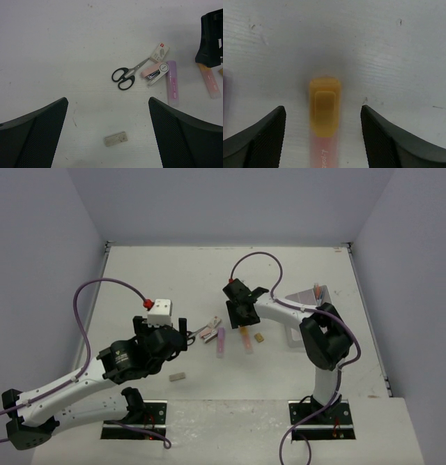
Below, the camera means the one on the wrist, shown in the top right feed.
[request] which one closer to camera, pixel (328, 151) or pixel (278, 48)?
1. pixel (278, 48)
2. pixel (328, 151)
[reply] 1.
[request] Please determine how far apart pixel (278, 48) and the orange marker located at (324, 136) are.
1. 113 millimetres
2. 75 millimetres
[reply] 2.
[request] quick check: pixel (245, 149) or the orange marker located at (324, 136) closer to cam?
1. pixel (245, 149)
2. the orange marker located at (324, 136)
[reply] 1.
